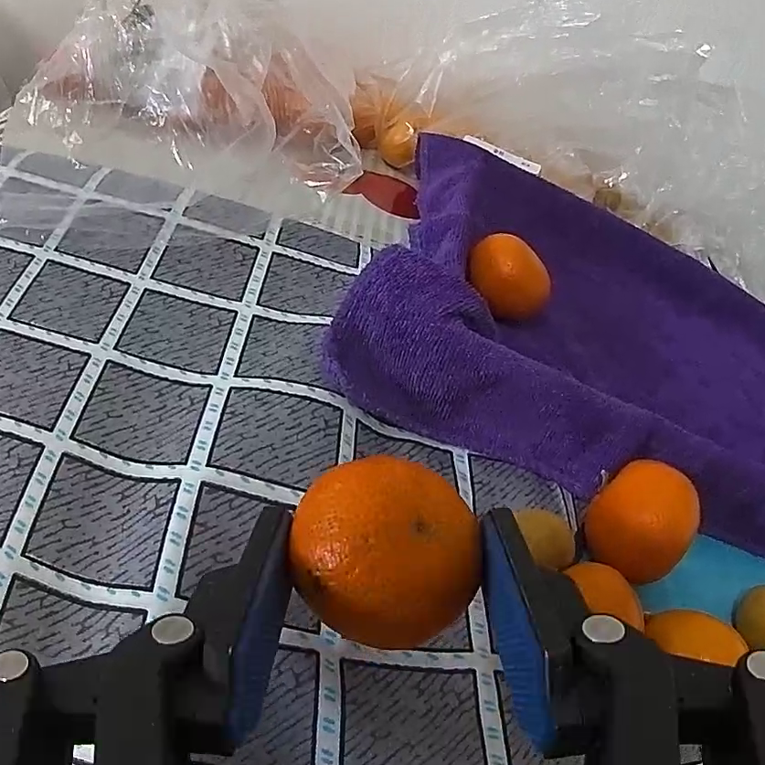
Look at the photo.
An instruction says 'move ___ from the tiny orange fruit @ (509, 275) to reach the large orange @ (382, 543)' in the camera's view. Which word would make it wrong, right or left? right
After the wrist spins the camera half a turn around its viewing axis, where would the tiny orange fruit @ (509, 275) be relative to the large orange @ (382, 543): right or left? left
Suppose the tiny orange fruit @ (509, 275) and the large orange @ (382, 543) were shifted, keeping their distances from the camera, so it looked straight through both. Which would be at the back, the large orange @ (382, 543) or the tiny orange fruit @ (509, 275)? the tiny orange fruit
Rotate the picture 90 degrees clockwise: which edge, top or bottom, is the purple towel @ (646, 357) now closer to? bottom
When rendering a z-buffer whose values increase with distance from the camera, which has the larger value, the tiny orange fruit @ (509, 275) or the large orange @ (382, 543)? the tiny orange fruit
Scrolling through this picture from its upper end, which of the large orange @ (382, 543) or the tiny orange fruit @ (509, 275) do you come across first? the tiny orange fruit
